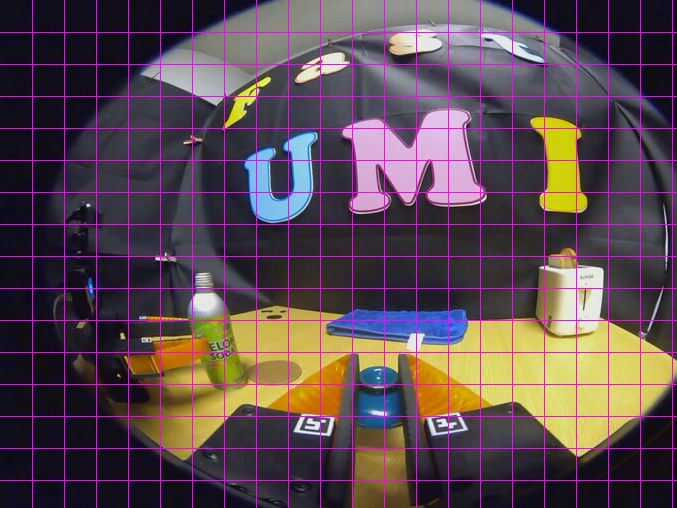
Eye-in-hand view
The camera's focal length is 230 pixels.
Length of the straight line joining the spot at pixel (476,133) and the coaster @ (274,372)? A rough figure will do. roughly 72cm
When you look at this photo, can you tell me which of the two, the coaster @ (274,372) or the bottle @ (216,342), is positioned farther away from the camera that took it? The coaster, it's more distant.
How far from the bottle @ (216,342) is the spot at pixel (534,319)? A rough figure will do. It comes to 70cm.
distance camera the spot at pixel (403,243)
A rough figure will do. Close to 57cm.
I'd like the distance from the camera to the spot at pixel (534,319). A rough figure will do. Approximately 40cm.
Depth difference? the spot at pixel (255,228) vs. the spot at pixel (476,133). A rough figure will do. Approximately 42cm.
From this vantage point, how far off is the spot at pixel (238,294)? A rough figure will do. Its depth is about 92cm.
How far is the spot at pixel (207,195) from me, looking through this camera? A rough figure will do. Roughly 96cm.
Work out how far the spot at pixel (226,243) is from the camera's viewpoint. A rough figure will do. 93cm or so.
